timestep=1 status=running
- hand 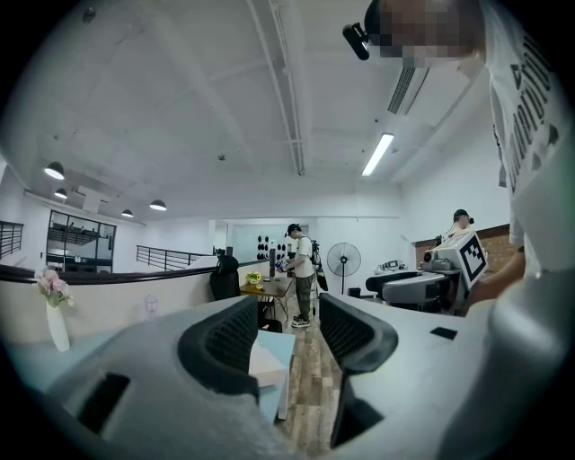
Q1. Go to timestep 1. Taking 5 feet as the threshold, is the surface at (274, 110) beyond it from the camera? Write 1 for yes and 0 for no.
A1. 1

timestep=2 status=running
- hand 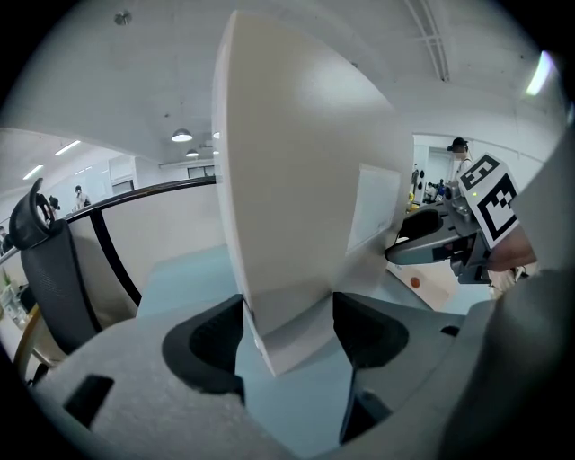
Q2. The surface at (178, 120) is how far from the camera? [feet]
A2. 9.5 feet

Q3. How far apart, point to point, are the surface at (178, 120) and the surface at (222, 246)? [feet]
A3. 17.3 feet

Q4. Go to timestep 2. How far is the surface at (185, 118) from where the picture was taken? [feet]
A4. 9.7 feet

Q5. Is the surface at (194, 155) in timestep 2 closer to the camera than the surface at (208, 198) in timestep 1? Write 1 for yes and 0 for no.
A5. 0

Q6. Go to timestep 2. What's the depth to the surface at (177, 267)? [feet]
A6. 1.2 feet

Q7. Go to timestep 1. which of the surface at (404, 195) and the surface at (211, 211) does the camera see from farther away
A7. the surface at (211, 211)

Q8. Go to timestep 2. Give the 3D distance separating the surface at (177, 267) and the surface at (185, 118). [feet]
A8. 17.3 feet

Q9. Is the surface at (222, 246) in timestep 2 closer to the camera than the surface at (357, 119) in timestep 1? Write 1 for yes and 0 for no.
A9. 1

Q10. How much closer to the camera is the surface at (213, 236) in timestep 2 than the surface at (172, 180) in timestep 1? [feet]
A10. 11.5 feet

